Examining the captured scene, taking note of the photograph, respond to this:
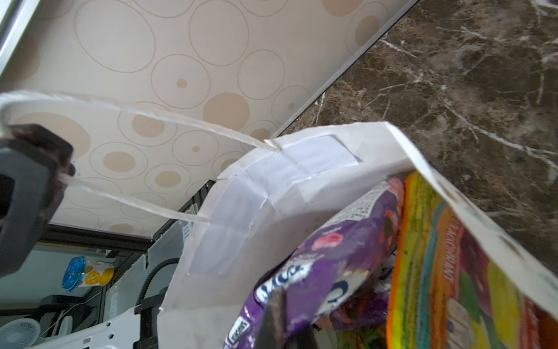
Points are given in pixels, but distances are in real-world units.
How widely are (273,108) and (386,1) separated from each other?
314 millimetres

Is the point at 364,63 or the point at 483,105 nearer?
the point at 483,105

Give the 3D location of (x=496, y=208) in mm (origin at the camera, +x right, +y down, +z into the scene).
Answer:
(258, 37, 276)

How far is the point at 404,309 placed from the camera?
0.11 meters

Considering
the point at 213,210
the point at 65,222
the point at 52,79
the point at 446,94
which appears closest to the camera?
the point at 213,210

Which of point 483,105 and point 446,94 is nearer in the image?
point 483,105

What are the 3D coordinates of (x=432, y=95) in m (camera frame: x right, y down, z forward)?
(0.240, -0.116, 0.361)

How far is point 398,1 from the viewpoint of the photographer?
0.48m

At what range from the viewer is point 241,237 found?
196 mm

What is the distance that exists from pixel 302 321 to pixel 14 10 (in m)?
0.47

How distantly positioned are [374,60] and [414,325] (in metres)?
0.46

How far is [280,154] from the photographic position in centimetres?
15.4

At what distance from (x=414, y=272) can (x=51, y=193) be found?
0.17m

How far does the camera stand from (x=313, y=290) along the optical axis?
8.5 centimetres

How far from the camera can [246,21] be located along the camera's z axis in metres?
0.42

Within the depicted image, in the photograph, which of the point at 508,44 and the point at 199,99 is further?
the point at 199,99

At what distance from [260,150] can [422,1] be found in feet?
1.57

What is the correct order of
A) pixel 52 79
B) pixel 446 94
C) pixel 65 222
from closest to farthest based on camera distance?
pixel 446 94 → pixel 52 79 → pixel 65 222

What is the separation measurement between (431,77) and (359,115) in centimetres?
12.1

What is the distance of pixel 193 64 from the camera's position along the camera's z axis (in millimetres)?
440

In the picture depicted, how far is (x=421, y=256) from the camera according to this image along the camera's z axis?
12.0 centimetres

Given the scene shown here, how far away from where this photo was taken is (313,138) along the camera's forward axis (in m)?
0.14

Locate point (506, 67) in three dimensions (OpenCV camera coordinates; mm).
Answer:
(311, -138, 311)
